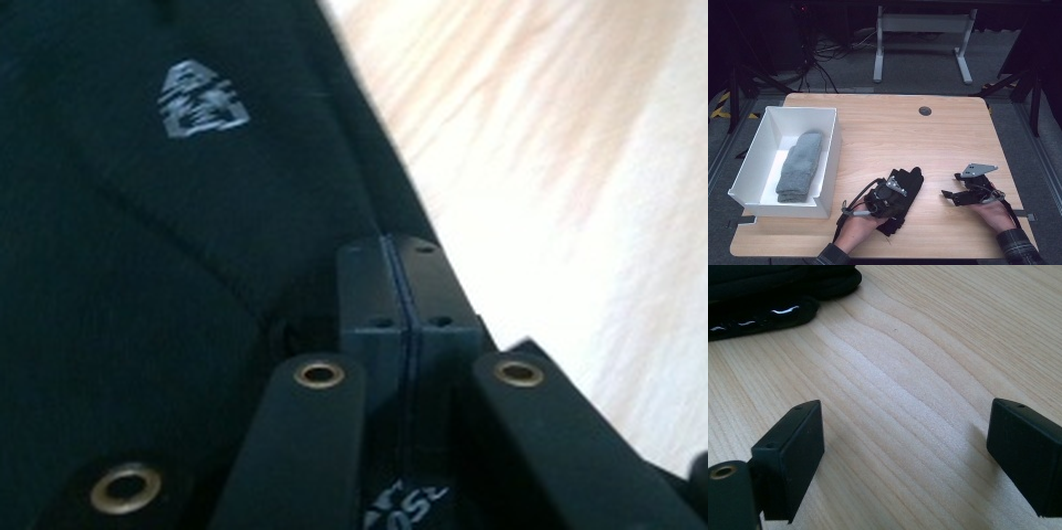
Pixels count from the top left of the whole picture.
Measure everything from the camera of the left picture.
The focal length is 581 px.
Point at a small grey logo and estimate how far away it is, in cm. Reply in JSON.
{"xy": [203, 100], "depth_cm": 11.0}
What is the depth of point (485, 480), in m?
0.073
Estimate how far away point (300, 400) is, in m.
0.071
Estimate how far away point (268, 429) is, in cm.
6.6
